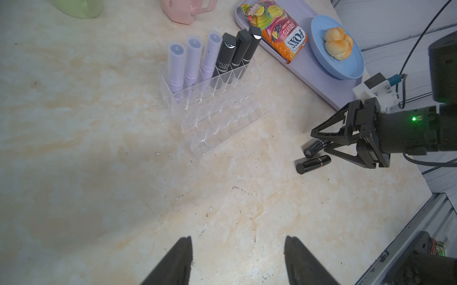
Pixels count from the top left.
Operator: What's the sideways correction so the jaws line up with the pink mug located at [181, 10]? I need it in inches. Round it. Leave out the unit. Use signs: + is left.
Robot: +3
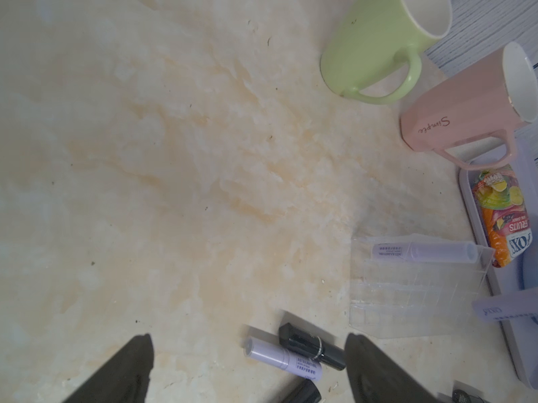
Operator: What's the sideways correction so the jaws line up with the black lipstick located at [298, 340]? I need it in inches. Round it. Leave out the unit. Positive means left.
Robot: -2
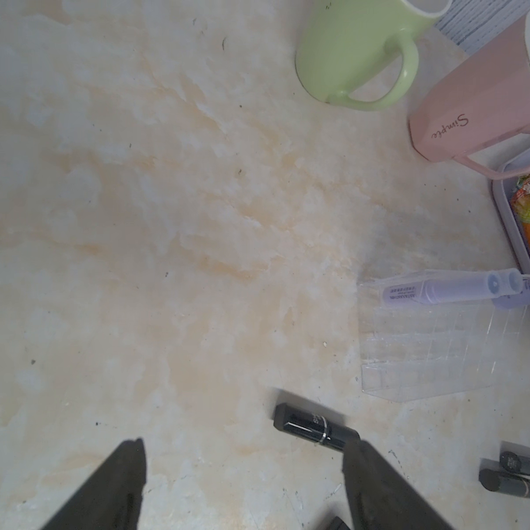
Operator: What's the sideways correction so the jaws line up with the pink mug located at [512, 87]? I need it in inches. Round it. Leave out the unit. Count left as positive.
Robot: -9
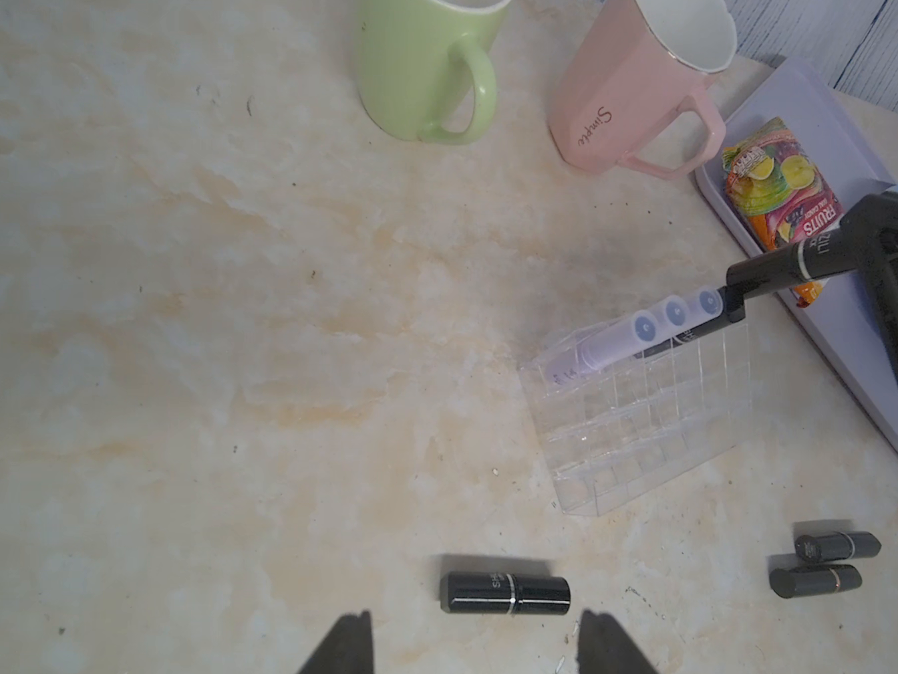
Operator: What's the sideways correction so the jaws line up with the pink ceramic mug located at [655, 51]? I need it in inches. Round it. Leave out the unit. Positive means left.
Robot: -4
